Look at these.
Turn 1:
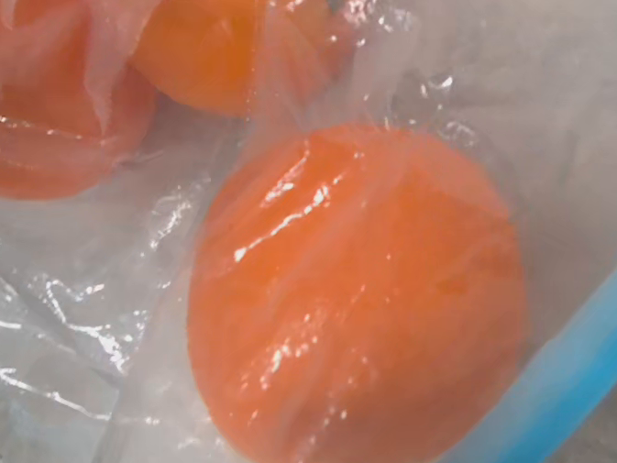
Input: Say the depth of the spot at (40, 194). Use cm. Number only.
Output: 23.0
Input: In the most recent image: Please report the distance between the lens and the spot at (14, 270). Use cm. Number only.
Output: 27.8
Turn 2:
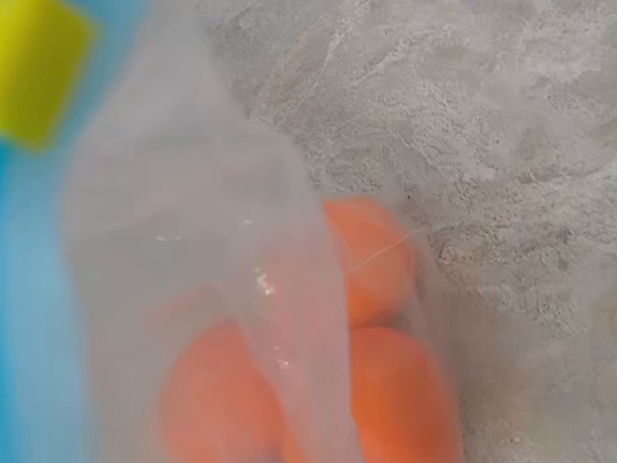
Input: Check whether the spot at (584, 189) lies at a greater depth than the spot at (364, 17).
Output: no
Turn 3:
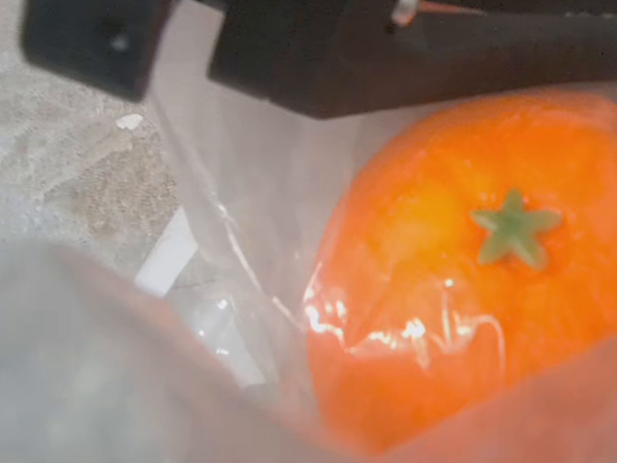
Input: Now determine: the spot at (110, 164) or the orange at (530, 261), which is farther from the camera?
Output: spot at (110, 164)
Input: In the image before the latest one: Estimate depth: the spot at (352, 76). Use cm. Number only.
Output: 40.7
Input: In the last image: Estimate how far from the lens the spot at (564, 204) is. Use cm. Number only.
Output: 9.5
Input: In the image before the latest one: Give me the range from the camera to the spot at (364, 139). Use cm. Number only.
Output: 38.5
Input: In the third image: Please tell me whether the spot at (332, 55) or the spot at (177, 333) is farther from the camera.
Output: spot at (177, 333)
